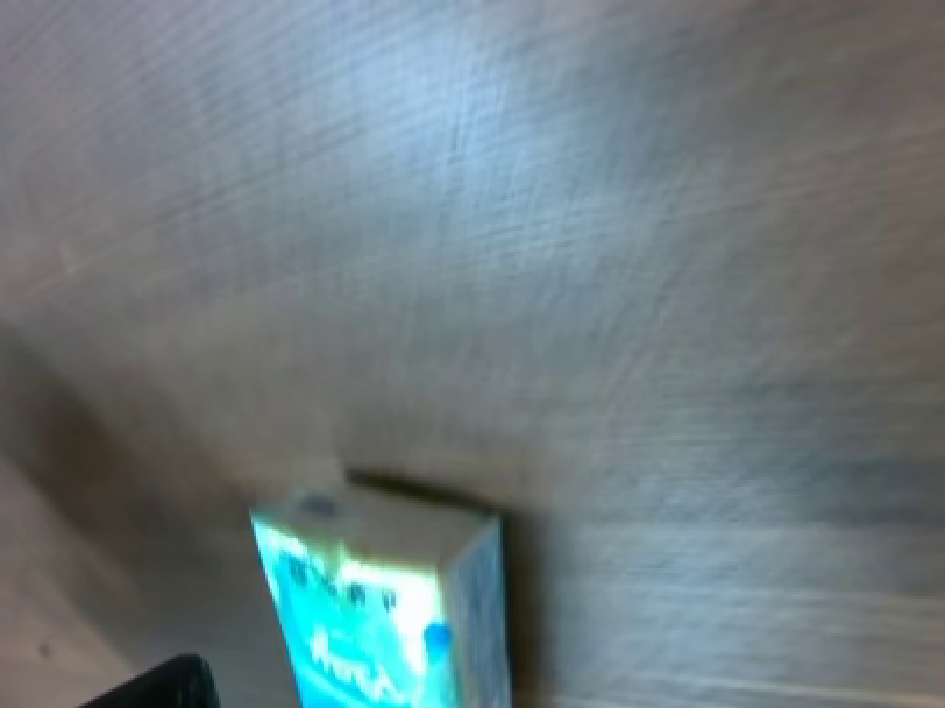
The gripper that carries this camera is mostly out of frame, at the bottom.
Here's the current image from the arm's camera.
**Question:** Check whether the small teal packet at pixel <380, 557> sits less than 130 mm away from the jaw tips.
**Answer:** yep

